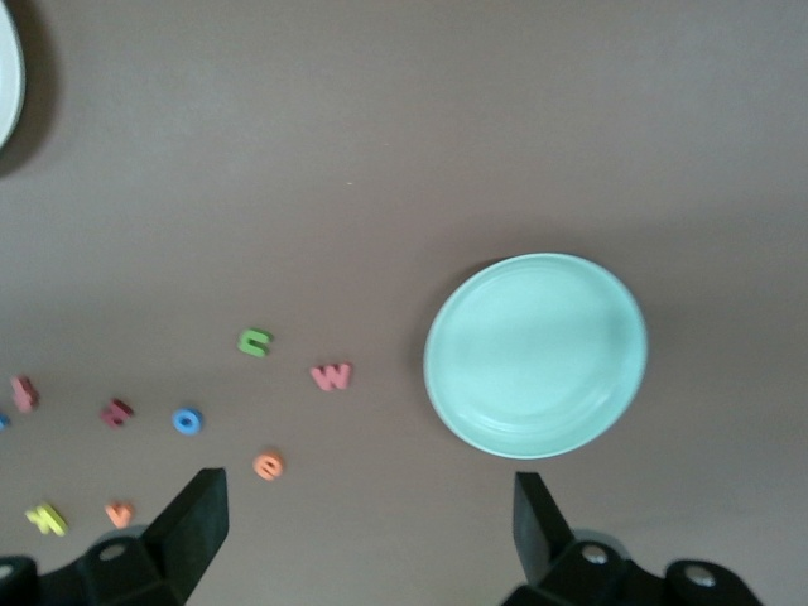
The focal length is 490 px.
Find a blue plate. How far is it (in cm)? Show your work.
Location: (537, 346)
Endpoints: (424, 356), (645, 356)
Size in pixels = 645 − 424 = 221 px
True size ≈ 19.9 cm
Depth = focal length × true size / size in pixels = 490 × 19.9 / 221 = 44.1 cm
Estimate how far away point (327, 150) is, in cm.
41.0
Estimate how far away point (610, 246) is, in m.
0.432
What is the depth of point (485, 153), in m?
0.410
